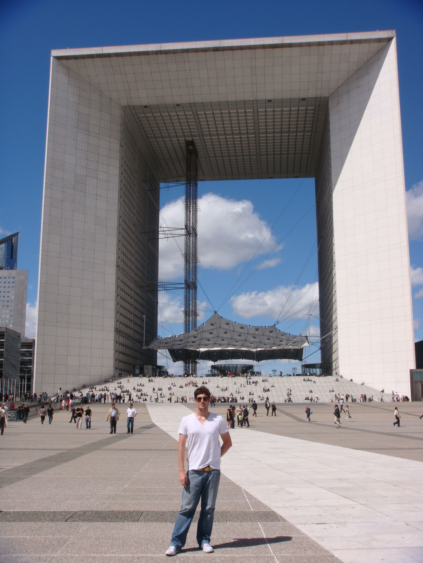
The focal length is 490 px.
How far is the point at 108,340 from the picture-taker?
67.6 meters

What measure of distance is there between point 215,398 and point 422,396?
23758mm

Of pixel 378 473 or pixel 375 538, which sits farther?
pixel 378 473

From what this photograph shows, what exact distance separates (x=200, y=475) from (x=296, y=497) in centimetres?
286

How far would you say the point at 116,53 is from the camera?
6284 centimetres

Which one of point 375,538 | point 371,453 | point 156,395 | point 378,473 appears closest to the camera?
point 375,538

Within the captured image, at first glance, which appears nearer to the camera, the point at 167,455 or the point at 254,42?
the point at 167,455

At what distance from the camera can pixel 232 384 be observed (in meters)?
58.1

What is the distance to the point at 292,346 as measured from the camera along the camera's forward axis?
249 feet

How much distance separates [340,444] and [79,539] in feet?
40.0

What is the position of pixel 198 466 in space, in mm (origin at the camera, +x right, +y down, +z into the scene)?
(-142, 2036, 5375)

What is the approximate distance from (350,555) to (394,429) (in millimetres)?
20512

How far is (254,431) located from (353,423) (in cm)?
958

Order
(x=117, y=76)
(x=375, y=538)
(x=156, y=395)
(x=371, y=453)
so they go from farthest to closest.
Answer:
(x=117, y=76) → (x=156, y=395) → (x=371, y=453) → (x=375, y=538)

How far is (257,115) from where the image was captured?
7094cm

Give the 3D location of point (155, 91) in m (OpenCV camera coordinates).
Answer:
(-7.56, -25.83, 66.56)

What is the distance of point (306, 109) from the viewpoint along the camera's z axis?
232 ft

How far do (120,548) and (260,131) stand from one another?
75.9 m

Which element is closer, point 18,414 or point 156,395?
point 18,414

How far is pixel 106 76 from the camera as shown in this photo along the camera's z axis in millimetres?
66500

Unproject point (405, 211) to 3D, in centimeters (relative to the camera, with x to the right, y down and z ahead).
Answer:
(2320, -844, 5862)

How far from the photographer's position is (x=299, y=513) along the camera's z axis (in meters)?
6.55

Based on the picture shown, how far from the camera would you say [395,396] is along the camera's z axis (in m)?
54.6
